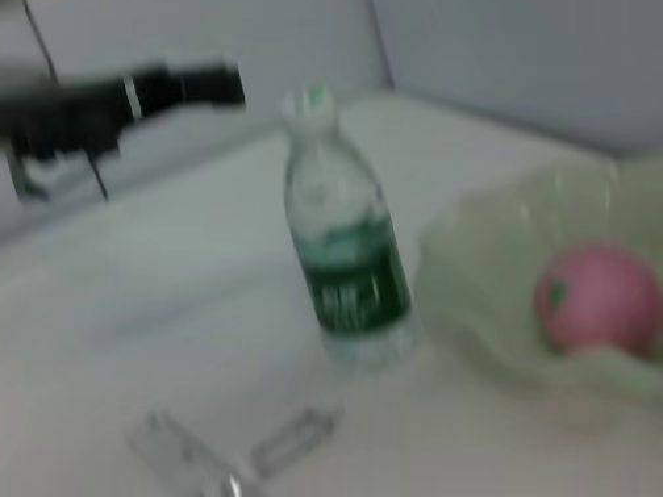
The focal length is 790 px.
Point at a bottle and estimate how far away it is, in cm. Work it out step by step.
Location: (347, 247)
Endpoints: (300, 96), (376, 338)
Span in the image = sqrt((376 - 300)^2 + (338 - 96)^2) = 254 px
Physical span ≈ 15.0 cm
Depth = focal length * physical span / span in the image = 790 * 15.0 / 254 = 46.7 cm
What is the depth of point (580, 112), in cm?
67.0
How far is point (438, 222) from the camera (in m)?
0.51
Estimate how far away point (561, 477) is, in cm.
37.4
